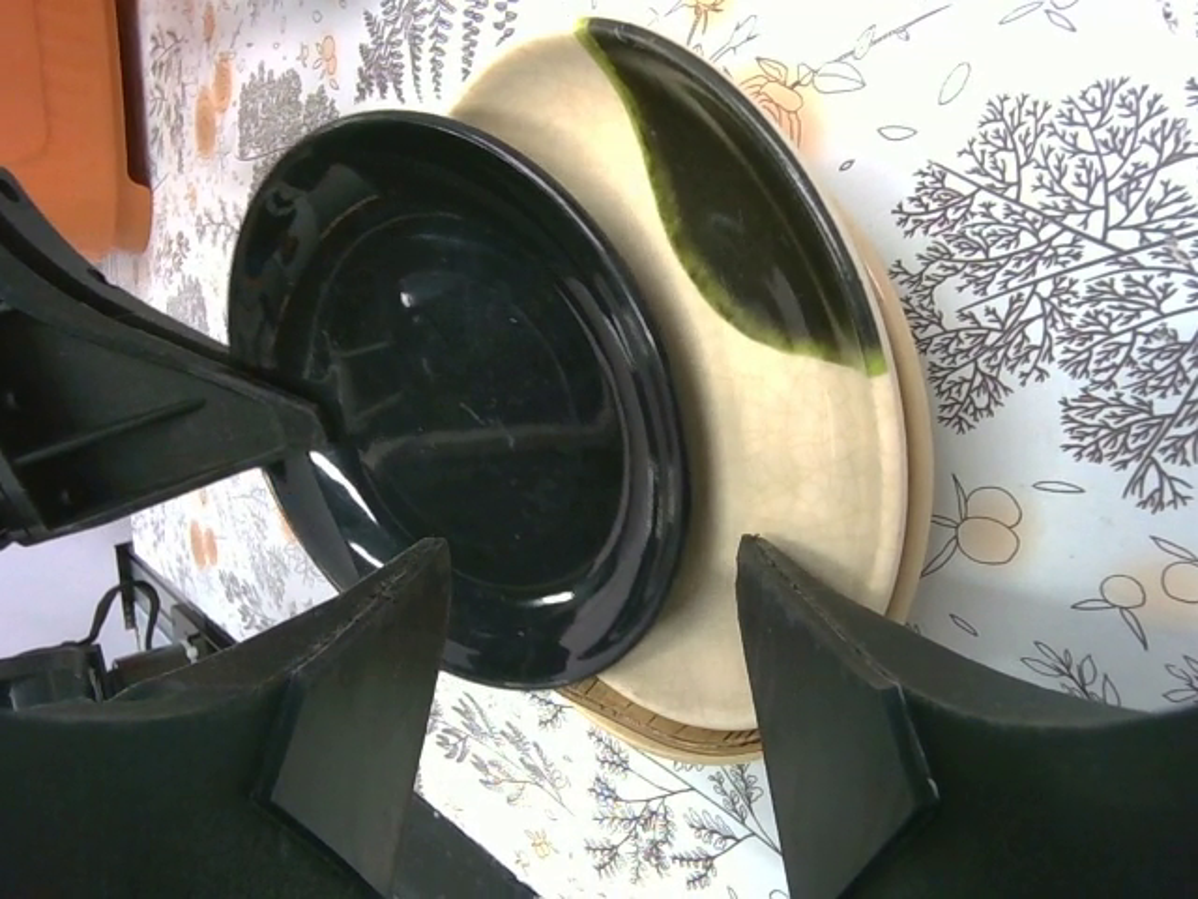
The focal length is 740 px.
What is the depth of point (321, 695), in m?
0.081
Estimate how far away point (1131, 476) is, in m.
0.119
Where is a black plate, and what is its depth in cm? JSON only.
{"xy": [422, 281], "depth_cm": 19.3}
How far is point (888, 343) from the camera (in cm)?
11.1
